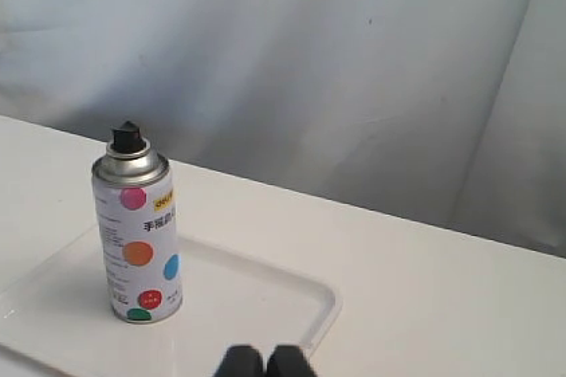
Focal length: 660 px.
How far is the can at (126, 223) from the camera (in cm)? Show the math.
True size ≈ 5.5 cm
Edge pixels: (100, 227), (174, 216)
Size in pixels = √((174 − 100)² + (227 − 216)²) = 75 px
Distance from the camera = focal length × true size / size in pixels = 660 × 5.5 / 75 = 48.4 cm
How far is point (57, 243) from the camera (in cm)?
63.8
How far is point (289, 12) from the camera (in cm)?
82.4
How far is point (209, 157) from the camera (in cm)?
97.3
